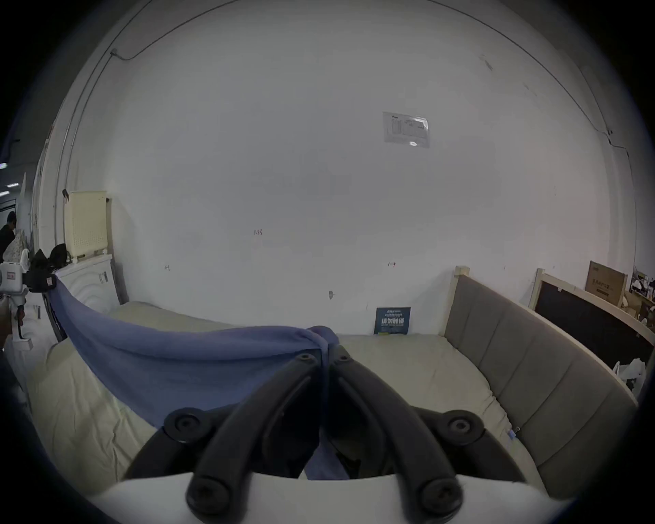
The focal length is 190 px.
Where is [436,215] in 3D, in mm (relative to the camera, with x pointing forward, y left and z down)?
(782, -499, -214)

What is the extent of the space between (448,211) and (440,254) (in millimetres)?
210

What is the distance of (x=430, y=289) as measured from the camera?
2.811 feet

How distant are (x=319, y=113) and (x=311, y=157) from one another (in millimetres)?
224

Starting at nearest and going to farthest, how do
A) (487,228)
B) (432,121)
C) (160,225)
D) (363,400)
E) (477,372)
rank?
1. (363,400)
2. (477,372)
3. (432,121)
4. (487,228)
5. (160,225)

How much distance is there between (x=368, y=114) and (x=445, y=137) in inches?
15.38

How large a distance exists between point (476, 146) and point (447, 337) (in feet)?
3.20

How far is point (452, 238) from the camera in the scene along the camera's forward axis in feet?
2.62

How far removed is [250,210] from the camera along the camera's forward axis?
2.670ft

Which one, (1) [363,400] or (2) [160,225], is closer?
(1) [363,400]

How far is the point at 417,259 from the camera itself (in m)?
0.83

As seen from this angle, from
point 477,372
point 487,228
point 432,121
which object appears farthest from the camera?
point 487,228

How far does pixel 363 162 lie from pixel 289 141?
33.9 centimetres

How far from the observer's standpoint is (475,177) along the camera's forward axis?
724 millimetres

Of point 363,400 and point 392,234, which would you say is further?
point 392,234

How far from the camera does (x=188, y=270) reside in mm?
893

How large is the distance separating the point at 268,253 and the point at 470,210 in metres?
0.99

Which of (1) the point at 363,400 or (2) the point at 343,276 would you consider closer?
(1) the point at 363,400

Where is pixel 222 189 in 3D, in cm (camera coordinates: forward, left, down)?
(79.4, 49.8, -34.9)

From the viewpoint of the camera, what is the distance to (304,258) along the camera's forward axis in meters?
0.85

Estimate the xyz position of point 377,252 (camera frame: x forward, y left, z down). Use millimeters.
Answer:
(833, -218, -45)

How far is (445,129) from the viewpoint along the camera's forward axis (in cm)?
68.2

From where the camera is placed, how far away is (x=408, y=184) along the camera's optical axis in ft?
2.50
